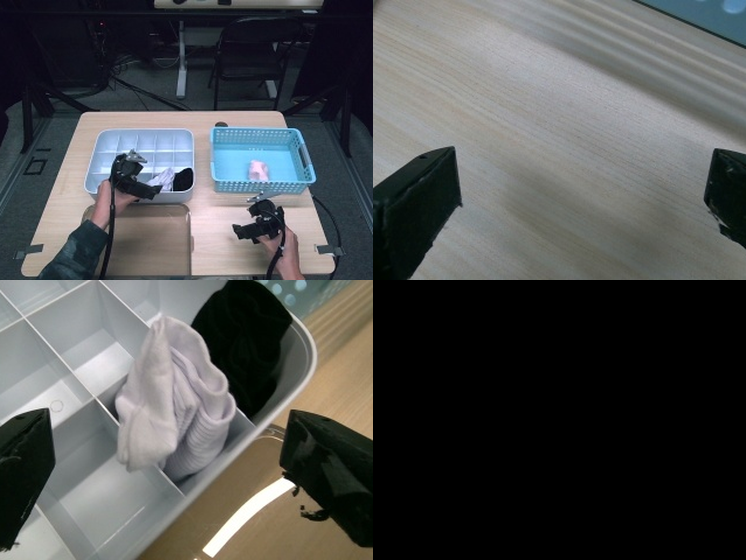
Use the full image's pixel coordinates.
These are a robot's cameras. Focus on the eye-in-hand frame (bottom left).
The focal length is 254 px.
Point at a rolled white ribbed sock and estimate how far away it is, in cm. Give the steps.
Position in the image: (174, 412)
Edge pixels: (146, 467), (206, 347)
Size in pixels = √((206 − 146)² + (467 − 347)²) = 134 px
Actual size ≈ 7.4 cm
Distance from the camera = focal length × actual size ÷ size in pixels = 254 × 7.4 ÷ 134 = 14.0 cm
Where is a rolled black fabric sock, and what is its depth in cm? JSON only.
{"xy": [243, 332], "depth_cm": 16.1}
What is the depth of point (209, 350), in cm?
16.4
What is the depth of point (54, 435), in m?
0.153
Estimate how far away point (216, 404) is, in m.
0.135
